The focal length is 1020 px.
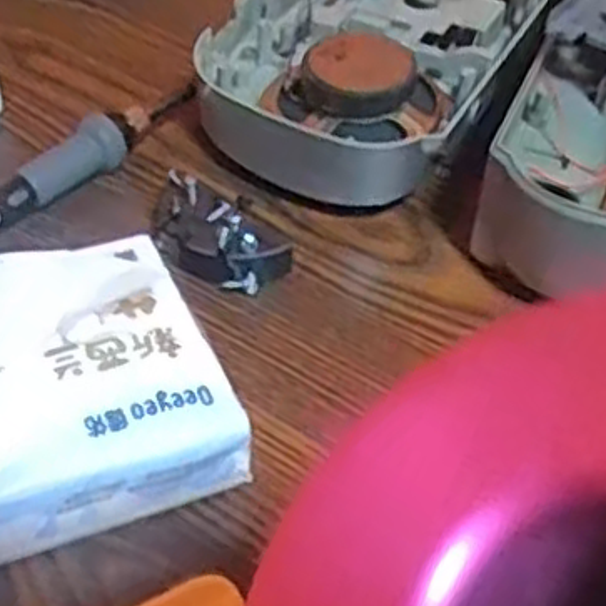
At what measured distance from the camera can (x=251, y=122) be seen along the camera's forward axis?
0.416 metres

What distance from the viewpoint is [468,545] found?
0.123m

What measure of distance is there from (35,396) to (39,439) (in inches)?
0.51

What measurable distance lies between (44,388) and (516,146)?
0.200 meters

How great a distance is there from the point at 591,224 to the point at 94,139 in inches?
7.45

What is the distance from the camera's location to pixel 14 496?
27.4 centimetres

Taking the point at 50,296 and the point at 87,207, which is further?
the point at 87,207

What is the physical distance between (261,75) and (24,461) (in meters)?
0.214

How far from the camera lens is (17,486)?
0.274m

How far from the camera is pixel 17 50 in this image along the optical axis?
1.562 ft

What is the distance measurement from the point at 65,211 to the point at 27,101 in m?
0.078

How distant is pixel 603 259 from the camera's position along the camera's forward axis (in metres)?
0.354

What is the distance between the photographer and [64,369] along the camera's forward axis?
0.953 feet

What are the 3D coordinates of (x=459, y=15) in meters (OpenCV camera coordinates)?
(0.066, -0.122, 0.454)

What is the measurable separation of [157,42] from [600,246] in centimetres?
25.4

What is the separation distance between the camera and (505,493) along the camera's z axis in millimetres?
122

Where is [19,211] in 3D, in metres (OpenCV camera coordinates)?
(-0.108, -0.035, 0.385)

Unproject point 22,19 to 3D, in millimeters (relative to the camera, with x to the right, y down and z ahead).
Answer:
(-136, -137, 493)

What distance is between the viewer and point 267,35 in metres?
0.441
